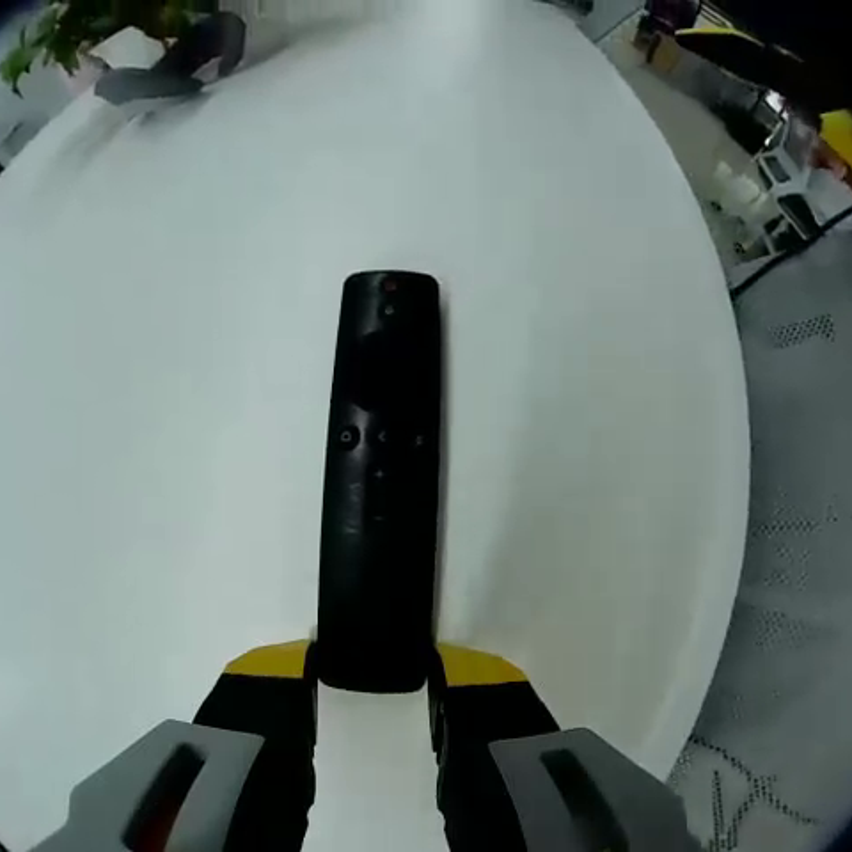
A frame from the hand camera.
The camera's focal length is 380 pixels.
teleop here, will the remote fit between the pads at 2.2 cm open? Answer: no
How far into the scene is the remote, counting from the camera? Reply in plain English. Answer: Around 10.8 cm.
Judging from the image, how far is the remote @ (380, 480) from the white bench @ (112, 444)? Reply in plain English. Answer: ~12.5 cm
